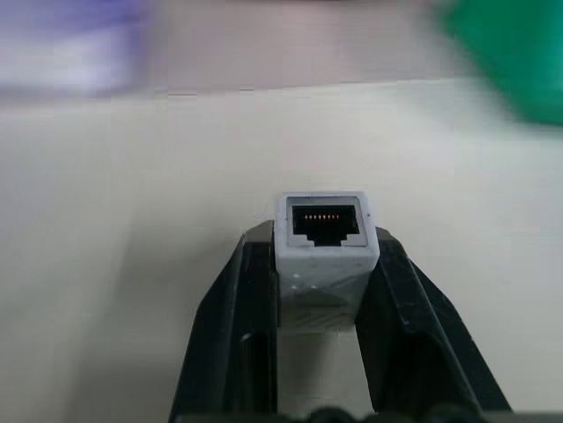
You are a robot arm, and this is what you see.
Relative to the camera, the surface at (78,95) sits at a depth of 14.8cm.
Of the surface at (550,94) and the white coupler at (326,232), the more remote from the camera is the surface at (550,94).
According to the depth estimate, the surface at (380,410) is 6.7cm from the camera.
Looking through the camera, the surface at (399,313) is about 6.1cm away.
